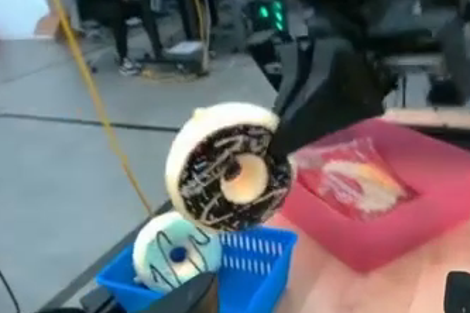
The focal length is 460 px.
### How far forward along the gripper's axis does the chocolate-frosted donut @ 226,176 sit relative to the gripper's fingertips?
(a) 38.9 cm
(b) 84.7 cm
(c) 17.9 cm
c

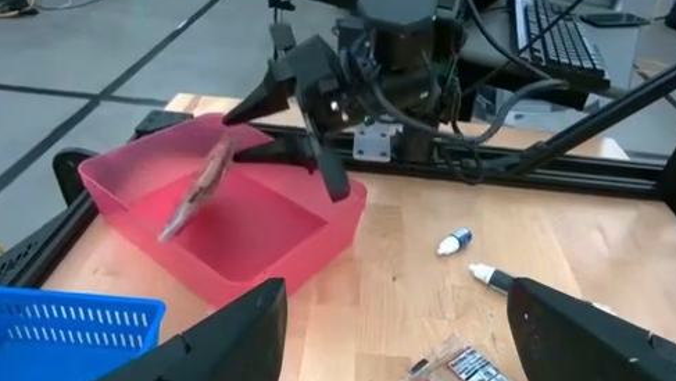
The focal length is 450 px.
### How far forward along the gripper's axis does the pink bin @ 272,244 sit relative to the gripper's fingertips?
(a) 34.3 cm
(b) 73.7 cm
a

